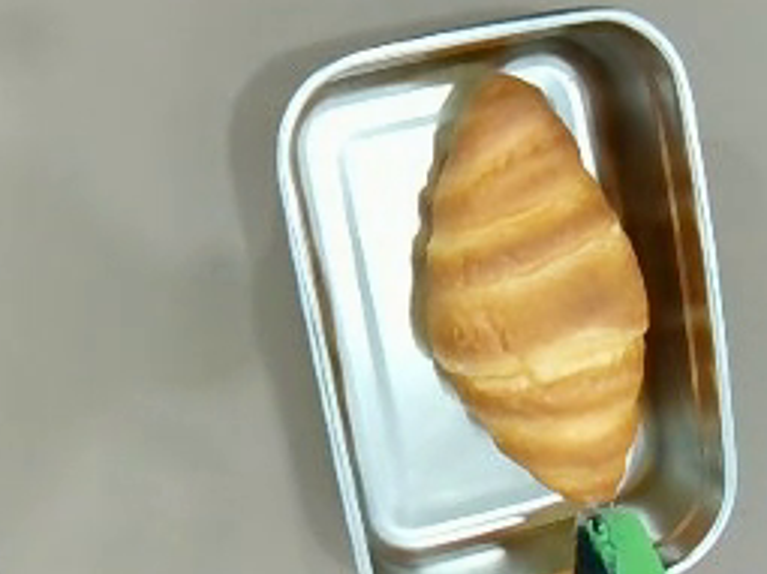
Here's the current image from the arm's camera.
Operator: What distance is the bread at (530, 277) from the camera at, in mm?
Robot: Depth: 321 mm.
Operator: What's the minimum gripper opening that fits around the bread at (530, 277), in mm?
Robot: roughly 69 mm
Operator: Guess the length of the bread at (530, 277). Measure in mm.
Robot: Maybe 119 mm.
